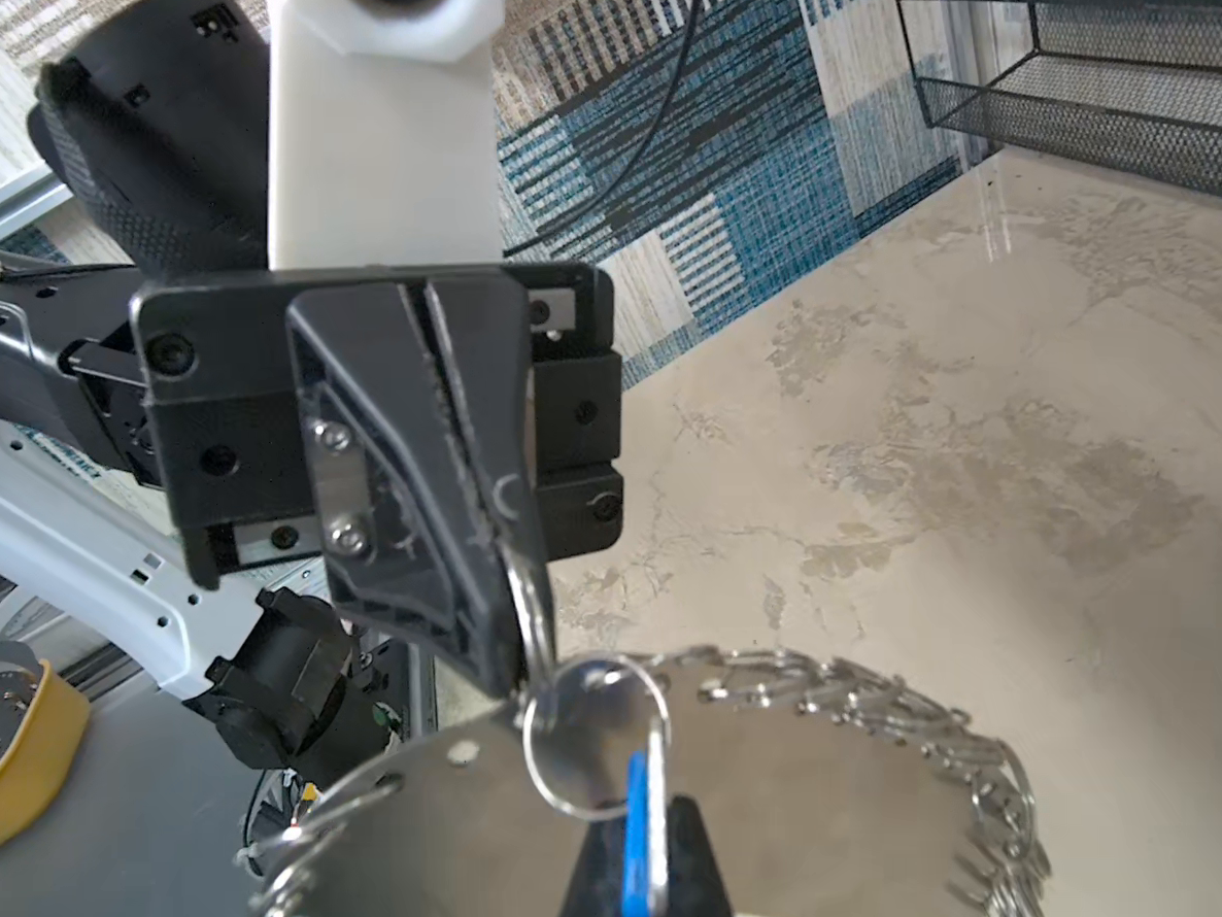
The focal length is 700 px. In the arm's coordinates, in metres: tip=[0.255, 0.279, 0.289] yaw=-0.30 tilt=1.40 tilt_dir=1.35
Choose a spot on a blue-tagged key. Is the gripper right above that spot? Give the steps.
Blue-tagged key: pixel (636, 790)
Where the gripper would land: below the image
Gap right in the image ≈ 0.004 m
Gap up in the image ≈ 0.001 m
Image right, in the arm's axes = (cos(yaw), sin(yaw)) = (cos(-0.30), sin(-0.30)) = (0.955, -0.296)
Image up, in the arm's axes = (-sin(yaw), cos(yaw)) = (0.296, 0.955)
Move = gap right × image right + gap up × image up = 0.004 × (0.955, -0.296) + 0.001 × (0.296, 0.955) = (0.004, 0.000) m
Goal = tip + move = (0.255, 0.279) + (0.004, 0.000) = (0.259, 0.279) m
Distance to move = √(0.004² + 0.000²) = 0.004 m
Lined up (within 0.02 m)? 0.004 < 0.02, so yes
